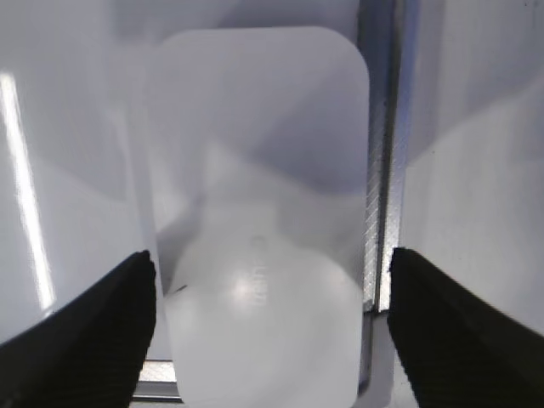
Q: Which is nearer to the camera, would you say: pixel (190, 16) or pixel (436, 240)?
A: Pixel (190, 16).
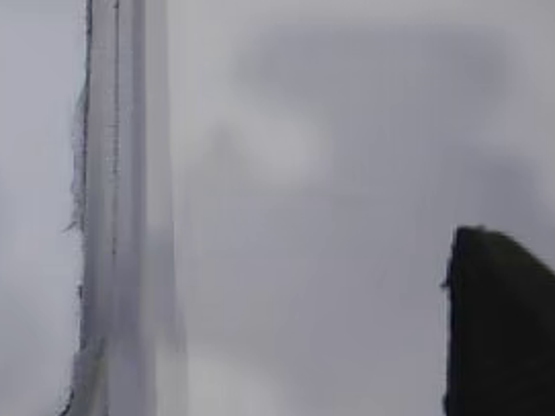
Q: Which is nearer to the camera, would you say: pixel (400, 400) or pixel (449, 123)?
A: Pixel (400, 400).
